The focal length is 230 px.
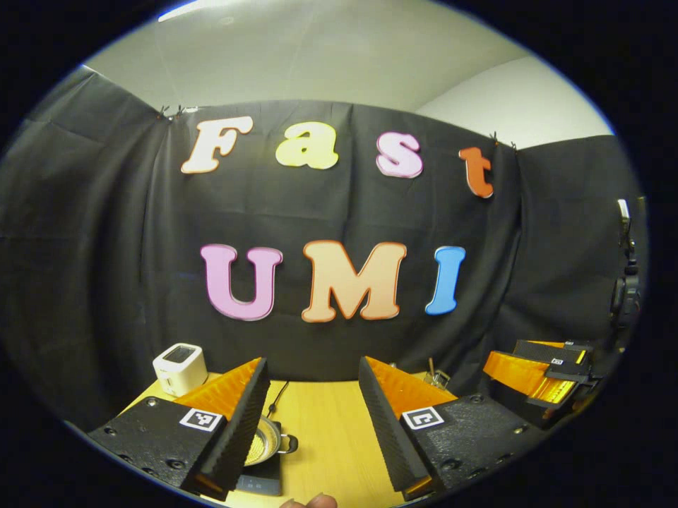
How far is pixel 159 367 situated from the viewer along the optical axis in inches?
17.24

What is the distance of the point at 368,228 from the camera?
0.745m

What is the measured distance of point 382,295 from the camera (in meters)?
0.757

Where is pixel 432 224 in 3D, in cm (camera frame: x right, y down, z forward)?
(34.3, -12.4, 77.0)

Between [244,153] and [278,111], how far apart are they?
0.256 metres

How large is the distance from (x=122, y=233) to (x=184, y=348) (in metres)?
0.558

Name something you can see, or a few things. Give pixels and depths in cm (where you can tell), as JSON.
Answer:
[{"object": "side handle", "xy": [288, 444]}, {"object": "induction cooktop", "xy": [260, 483]}, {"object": "small white appliance", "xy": [180, 369], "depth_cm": 47.6}, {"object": "thin dark cable", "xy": [272, 408]}, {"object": "wooden table", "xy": [327, 424], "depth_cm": 50.5}]

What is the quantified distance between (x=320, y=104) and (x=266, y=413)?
1299 millimetres

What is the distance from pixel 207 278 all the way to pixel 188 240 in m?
0.177

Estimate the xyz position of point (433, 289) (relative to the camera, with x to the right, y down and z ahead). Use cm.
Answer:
(35.9, 14.8, 78.6)

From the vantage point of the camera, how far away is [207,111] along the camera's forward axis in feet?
2.255

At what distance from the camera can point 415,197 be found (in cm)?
76.0

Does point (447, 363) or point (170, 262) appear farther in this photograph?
point (447, 363)

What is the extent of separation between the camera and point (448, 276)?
0.783 m

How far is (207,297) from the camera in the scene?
729 mm

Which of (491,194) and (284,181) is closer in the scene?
(284,181)

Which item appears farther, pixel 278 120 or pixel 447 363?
pixel 447 363

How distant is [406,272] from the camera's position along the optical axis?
2.527 ft
